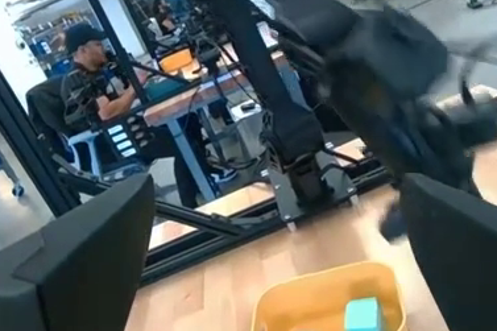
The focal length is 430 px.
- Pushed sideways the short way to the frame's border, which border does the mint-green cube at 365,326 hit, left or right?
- Right
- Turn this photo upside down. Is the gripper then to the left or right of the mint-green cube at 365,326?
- Right
